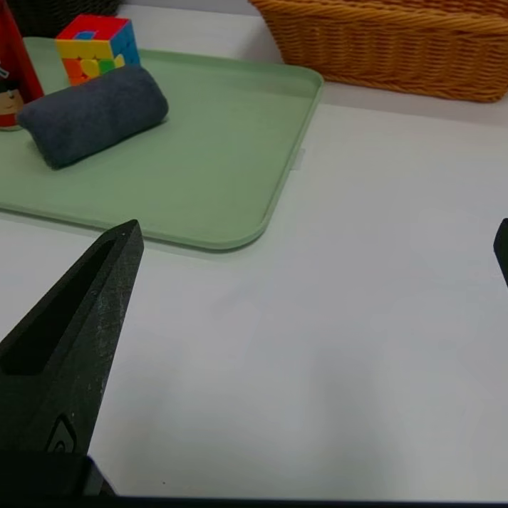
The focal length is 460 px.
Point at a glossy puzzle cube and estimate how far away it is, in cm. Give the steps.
Pixel: (97, 47)
Edge pixels: (60, 56), (133, 32)
Size in pixels = √((133 − 60)² + (56 − 32)²) = 77 px
Physical size ≈ 7.4 cm
Depth = focal length × physical size ÷ size in pixels = 460 × 7.4 ÷ 77 = 44.2 cm
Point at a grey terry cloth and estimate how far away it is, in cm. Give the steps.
Pixel: (82, 118)
Edge pixels: (34, 140), (156, 85)
Size in pixels = √((156 − 34)² + (140 − 85)²) = 134 px
Physical size ≈ 11.2 cm
Depth = focal length × physical size ÷ size in pixels = 460 × 11.2 ÷ 134 = 38.4 cm
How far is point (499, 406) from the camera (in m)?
0.240
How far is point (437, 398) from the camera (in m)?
0.244
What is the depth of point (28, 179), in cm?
37.4
